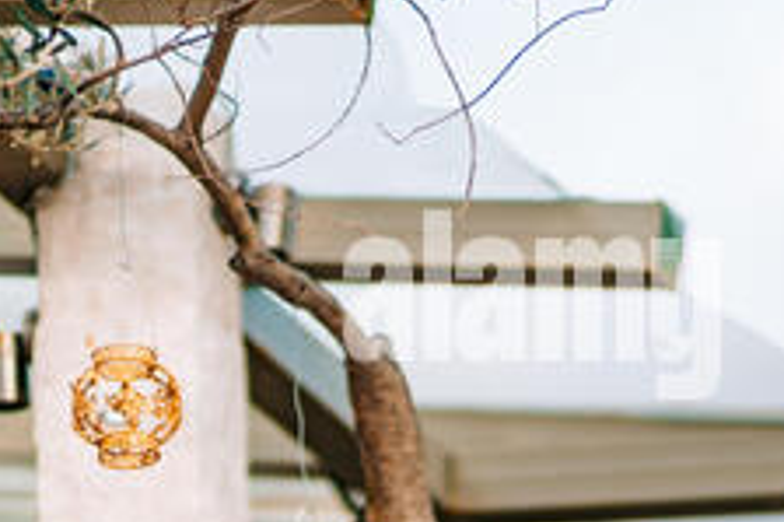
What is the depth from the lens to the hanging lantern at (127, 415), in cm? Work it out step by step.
Opposite edges: (127, 344), (127, 471)
Real size across the line of sight ~ 21.6 cm
Size in the image = 471 - 344 = 127 px
Focal length ~ 2130 px
Depth = focal length * real size / size in the image = 2130 * 21.6 / 127 = 362.3 cm
